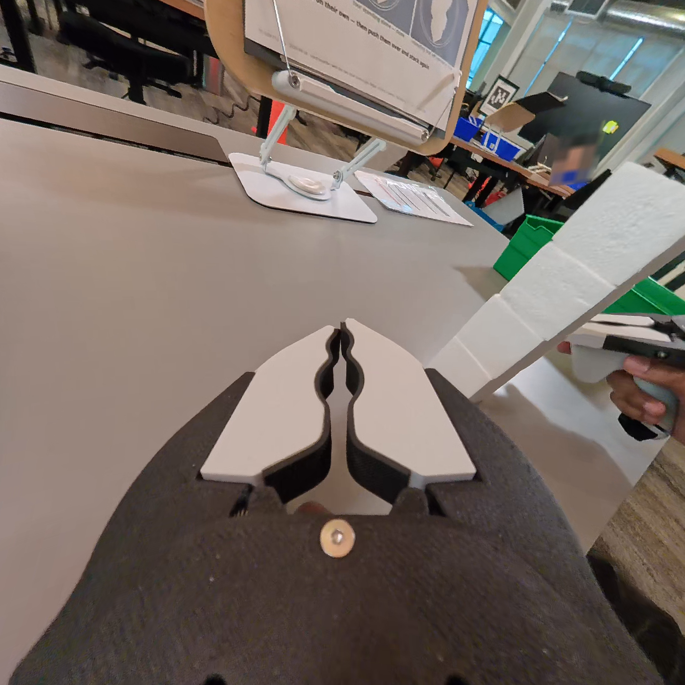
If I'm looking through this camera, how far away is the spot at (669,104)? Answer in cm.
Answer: 452.4
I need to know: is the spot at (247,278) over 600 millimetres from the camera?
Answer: no
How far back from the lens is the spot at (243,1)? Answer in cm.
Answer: 25.6
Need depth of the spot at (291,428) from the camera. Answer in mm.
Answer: 74
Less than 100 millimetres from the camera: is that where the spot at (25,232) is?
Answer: no
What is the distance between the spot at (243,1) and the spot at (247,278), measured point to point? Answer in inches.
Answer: 9.5
